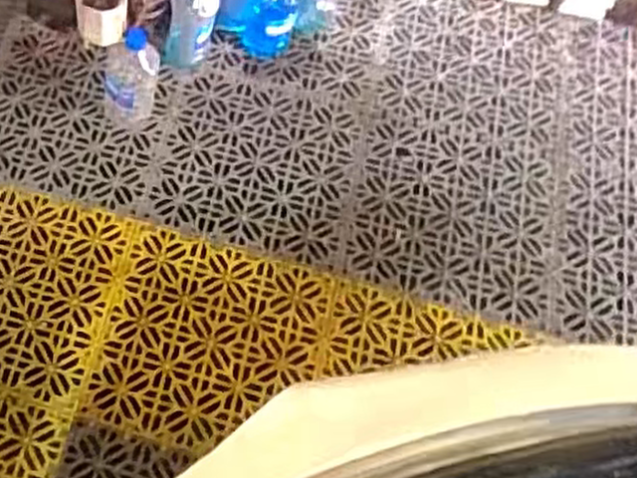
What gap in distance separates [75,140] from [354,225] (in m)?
0.59

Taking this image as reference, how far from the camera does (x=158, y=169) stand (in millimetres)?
1539

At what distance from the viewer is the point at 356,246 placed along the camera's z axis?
63.50 inches

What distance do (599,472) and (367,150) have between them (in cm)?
120.0

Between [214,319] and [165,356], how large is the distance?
0.376ft

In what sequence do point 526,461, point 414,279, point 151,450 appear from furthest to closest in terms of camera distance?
point 414,279 → point 151,450 → point 526,461

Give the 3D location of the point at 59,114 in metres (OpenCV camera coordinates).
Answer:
(-0.527, -0.257, 1.518)

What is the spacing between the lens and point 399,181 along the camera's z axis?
172.4cm

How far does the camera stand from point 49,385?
133.2cm

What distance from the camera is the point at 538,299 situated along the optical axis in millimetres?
1682

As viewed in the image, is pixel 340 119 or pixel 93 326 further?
pixel 340 119

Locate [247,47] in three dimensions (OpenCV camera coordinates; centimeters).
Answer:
(-16.2, -43.6, 176.7)

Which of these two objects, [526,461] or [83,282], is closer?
[526,461]

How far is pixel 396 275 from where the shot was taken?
162.0cm

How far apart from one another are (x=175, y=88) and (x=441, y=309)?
697 millimetres

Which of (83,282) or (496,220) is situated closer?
(83,282)

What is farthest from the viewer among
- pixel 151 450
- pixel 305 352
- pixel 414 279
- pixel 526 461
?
pixel 414 279

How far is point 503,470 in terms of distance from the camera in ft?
1.90

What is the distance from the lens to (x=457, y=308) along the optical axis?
1.62 metres

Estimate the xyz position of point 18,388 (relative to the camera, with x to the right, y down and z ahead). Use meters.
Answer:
(-0.528, 0.271, 1.313)

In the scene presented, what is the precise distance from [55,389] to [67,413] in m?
0.05

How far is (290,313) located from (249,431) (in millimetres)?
765

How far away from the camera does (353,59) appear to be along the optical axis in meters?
1.85
